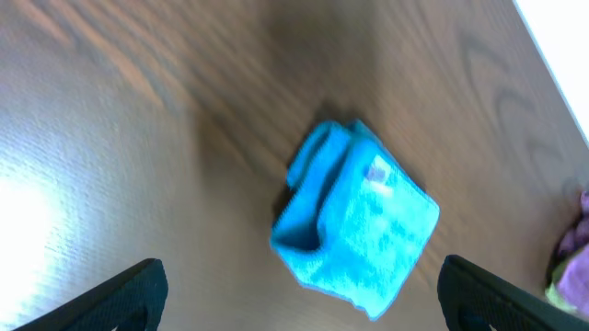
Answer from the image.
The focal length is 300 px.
| L/R of the blue cloth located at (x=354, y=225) w.r.t. gripper | right |
| axial distance tip to the blue cloth (meters) | 0.118 |
